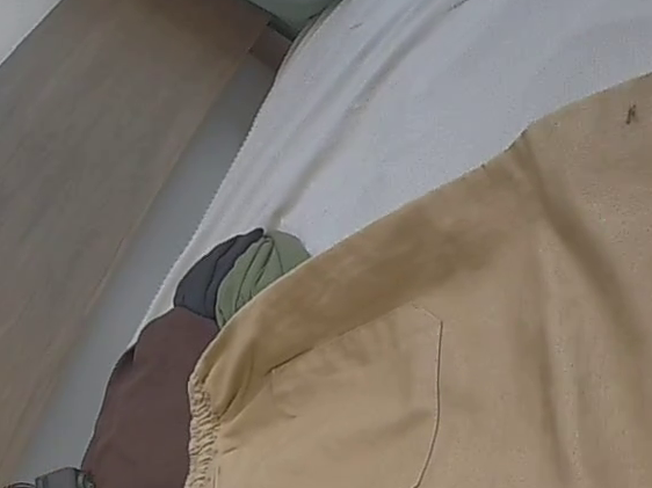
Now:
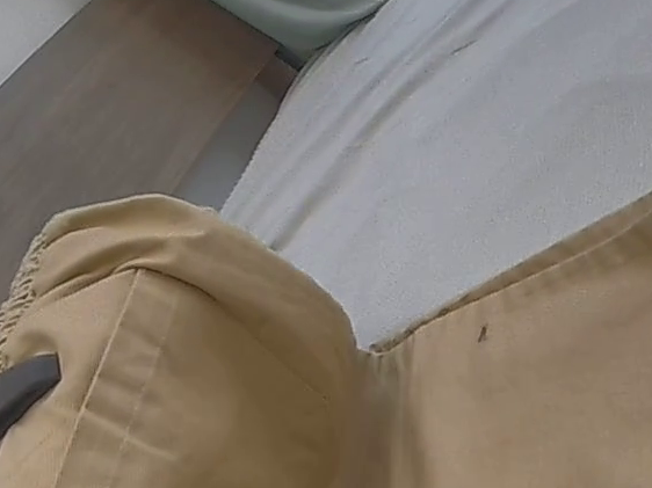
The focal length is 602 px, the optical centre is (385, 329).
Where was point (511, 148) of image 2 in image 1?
[517, 96]
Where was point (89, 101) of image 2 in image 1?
[85, 81]
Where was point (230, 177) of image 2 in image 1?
[230, 148]
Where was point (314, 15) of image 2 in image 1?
out of view
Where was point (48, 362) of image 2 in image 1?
moved
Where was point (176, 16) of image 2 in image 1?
out of view
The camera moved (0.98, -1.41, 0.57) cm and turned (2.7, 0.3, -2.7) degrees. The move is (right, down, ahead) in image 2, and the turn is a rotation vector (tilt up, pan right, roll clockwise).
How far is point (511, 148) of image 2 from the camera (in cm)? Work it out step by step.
Match in image 1: (517, 96)
Lens distortion: too large to triangulate
Estimated depth ≈ 38.5 cm
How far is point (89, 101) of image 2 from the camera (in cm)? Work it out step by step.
Match in image 1: (85, 81)
Lens distortion: too large to triangulate
Estimated depth ≈ 106.8 cm
